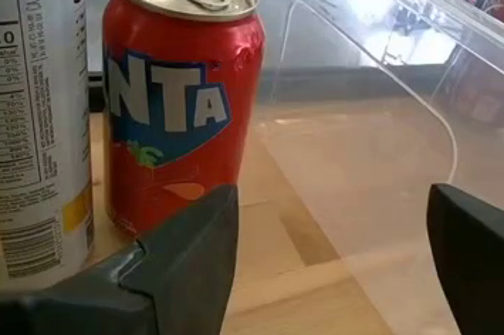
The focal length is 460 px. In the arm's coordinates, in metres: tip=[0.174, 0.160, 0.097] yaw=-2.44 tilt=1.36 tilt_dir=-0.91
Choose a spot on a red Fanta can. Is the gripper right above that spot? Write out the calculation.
Red Fanta can: at (182, 92)
Spot straight below the gripper: below the picture
Offset right in the picture ≈ -0.045 m
Offset up in the picture ≈ 0.067 m
Picture right, in the arm's axes = (cos(yaw), sin(yaw)) = (cos(-2.44), sin(-2.44)) = (-0.764, -0.645)
Picture up, in the arm's axes = (-sin(yaw), cos(yaw)) = (0.645, -0.764)
Move = offset right × picture right + offset up × picture up = -0.045 × (-0.764, -0.645) + 0.067 × (0.645, -0.764) = (0.078, -0.022) m
Target = tip + move = (0.174, 0.160) + (0.078, -0.022) = (0.252, 0.138) m
Distance to move = √(0.078² + (-0.022)²) = 0.081 m
Lined up (within 0.02 m)? 0.081 ≥ 0.02, so no
